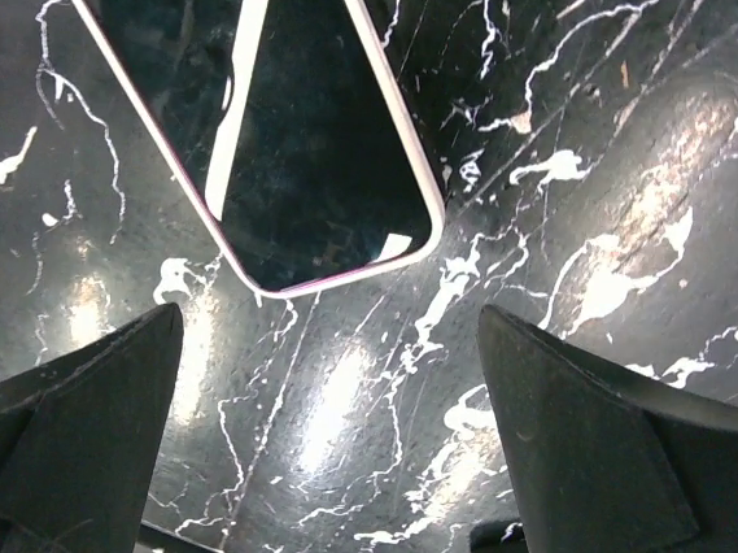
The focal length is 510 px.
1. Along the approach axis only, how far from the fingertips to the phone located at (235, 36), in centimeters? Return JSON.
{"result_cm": 5.4}
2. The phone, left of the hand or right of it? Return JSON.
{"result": "left"}
